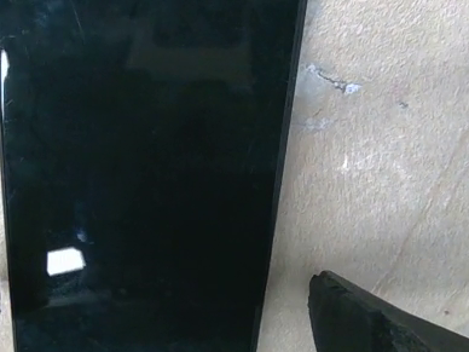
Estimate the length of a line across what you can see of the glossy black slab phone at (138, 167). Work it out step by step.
Actual span ~ 7.2 cm
Endpoints: (1, 167), (282, 167)
Span in pixels = 282 - 1 = 281 px
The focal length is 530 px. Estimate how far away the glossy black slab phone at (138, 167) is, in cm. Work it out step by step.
Depth = focal length * actual span / span in pixels = 530 * 7.2 / 281 = 13.6 cm
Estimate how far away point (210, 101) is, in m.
0.13
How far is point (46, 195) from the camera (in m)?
0.14
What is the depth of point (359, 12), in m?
0.12
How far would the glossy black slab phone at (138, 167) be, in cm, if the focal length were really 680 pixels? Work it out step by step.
Depth = focal length * actual span / span in pixels = 680 * 7.2 / 281 = 17.4 cm
